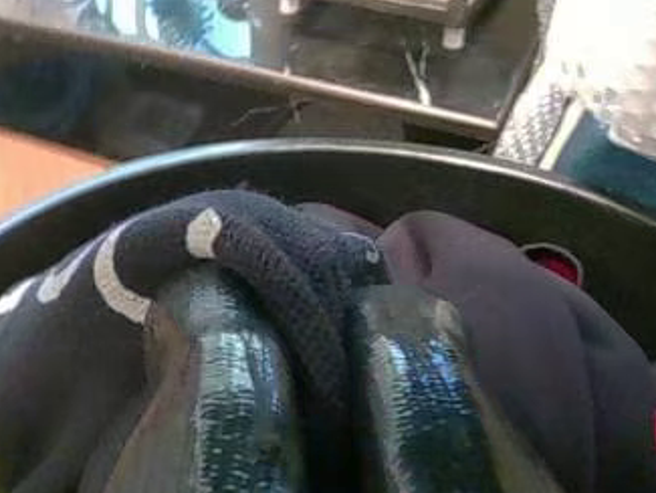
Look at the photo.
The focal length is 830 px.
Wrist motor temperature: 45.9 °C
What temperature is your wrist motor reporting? 45.9 °C
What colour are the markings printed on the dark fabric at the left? The markings are a whitish, light grey colour.
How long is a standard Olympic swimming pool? 50 metres
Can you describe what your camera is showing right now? Two shiny, ribbed gripper fingers reach into a dark round container holding soft fabric, some of it with pale printed shapes. Beyond the rim there is a dark surface with a lighter edge, an orange-brown area to the left and a bright, washed-out patch at the upper right.
how far is pixel (x=376, y=481) from the dark garment @ (x=243, y=269) in real life
(Unit: centimeters) Leave out the unit. 2.9
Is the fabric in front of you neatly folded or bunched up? The fabric is loosely bunched up.
